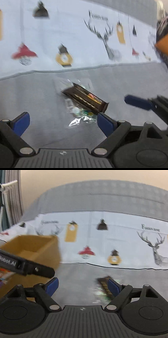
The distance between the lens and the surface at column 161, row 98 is 189 millimeters.
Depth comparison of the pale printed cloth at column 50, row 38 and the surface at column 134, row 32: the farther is the surface at column 134, row 32.
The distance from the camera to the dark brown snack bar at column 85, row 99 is 317 millimeters.
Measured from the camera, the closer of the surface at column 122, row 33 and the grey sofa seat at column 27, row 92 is the grey sofa seat at column 27, row 92.
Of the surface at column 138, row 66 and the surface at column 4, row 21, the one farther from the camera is the surface at column 138, row 66.
